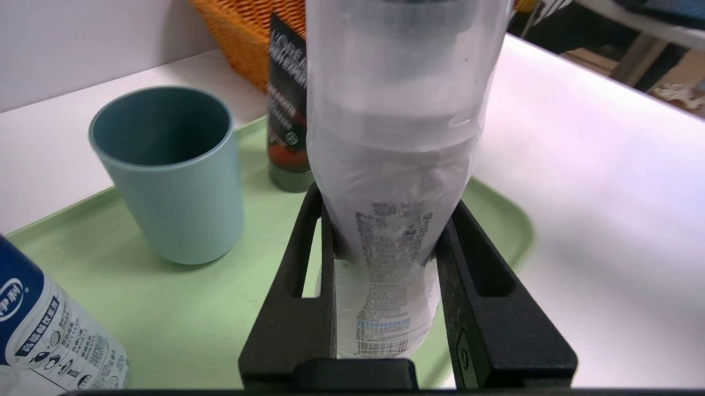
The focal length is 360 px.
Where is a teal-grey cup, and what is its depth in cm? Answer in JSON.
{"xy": [171, 182], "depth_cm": 17.9}
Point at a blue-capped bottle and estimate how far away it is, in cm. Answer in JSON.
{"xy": [54, 330], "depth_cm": 13.4}
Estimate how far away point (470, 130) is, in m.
0.11
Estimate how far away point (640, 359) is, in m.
0.25
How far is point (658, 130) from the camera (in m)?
0.46
